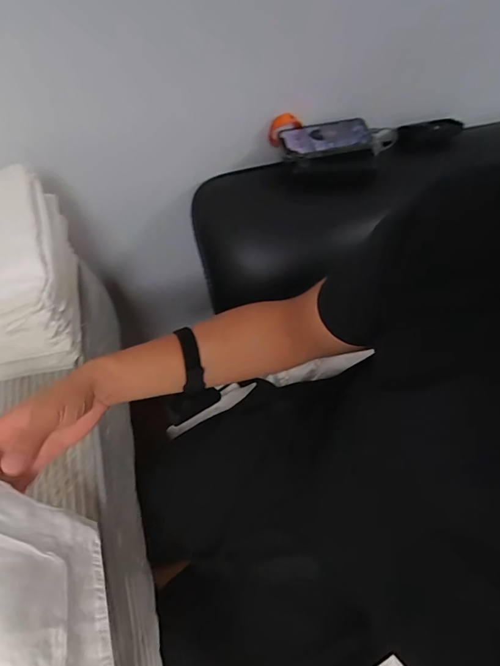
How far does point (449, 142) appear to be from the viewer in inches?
29.32

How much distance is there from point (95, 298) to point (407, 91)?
0.620 metres

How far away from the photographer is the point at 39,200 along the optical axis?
50.0 cm

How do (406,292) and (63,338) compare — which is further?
(406,292)

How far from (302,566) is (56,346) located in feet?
1.428

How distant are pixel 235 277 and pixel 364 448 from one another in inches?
15.11

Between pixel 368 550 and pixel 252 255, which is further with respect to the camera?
pixel 252 255

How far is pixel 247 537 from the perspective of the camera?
1.705 ft

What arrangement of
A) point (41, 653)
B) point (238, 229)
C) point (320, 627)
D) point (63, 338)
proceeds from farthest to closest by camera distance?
point (238, 229) → point (63, 338) → point (320, 627) → point (41, 653)

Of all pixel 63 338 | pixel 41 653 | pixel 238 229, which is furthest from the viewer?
pixel 238 229

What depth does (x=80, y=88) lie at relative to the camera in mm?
482

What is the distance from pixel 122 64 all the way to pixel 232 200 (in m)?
0.300

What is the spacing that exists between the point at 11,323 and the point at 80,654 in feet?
1.167

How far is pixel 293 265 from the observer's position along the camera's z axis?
0.749 meters

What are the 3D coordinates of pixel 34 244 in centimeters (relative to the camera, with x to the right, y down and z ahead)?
(-27.3, -11.2, 48.6)

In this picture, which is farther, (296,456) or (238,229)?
(238,229)

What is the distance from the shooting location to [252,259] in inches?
28.74

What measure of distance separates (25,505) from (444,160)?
855mm

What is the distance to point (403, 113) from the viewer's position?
26.34 inches

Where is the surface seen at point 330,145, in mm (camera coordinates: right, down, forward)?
(132, -309, 630)

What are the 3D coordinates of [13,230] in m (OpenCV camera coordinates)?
(-0.304, -0.131, 0.492)

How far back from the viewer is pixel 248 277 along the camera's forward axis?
0.736 m

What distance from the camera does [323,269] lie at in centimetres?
75.6
